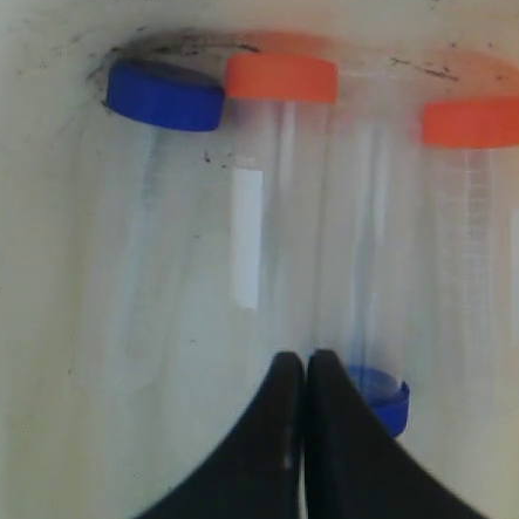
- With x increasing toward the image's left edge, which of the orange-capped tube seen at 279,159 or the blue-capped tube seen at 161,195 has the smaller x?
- The orange-capped tube.
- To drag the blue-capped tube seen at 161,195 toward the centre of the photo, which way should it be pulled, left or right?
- Right.
